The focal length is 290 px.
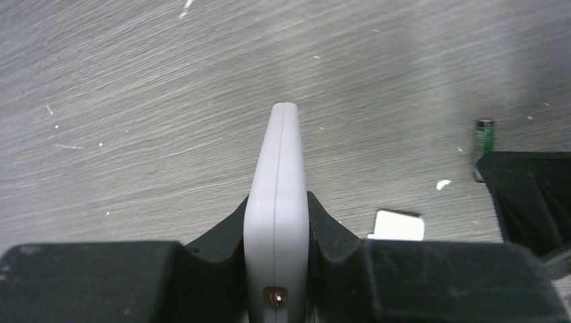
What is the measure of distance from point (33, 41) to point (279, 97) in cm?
25.5

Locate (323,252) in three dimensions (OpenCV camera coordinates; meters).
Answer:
(0.009, 0.022, 0.072)

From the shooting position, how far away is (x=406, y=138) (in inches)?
8.32

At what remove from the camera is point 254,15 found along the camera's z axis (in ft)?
0.723

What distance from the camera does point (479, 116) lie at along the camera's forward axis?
7.72 inches

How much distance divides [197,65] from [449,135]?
0.202 m

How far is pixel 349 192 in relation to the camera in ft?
0.759

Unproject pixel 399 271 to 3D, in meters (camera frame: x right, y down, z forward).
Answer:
(0.013, 0.012, 0.033)

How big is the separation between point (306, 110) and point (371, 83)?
5.1 cm

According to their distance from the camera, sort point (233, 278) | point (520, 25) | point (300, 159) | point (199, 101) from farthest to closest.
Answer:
point (199, 101)
point (520, 25)
point (300, 159)
point (233, 278)

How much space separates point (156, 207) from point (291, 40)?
201 millimetres

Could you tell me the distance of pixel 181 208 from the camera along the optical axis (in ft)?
0.909

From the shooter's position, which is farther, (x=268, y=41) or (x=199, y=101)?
(x=199, y=101)

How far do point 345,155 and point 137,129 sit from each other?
0.192 meters

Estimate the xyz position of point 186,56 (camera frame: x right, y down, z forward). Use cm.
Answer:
(-8.2, -8.9, 24.2)

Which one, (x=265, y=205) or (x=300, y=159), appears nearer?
(x=265, y=205)

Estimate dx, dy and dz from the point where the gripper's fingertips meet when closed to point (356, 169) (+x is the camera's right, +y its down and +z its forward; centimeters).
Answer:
(5.8, -1.2, 7.7)

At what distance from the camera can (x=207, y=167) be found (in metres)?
0.260

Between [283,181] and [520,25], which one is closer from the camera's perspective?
[283,181]

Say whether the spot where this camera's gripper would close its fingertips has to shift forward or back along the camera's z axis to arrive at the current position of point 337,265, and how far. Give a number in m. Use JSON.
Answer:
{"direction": "back", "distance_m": 0.100}

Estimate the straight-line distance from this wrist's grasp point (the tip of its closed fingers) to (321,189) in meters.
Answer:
0.093

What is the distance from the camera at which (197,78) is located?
24.4 cm

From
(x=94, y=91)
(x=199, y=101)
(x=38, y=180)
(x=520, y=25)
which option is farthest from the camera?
(x=38, y=180)

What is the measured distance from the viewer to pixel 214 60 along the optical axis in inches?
9.30

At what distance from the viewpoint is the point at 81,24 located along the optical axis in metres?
0.262

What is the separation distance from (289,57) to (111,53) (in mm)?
166

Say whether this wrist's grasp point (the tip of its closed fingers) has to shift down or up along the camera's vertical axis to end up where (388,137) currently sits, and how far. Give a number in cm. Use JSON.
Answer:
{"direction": "up", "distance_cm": 3.7}
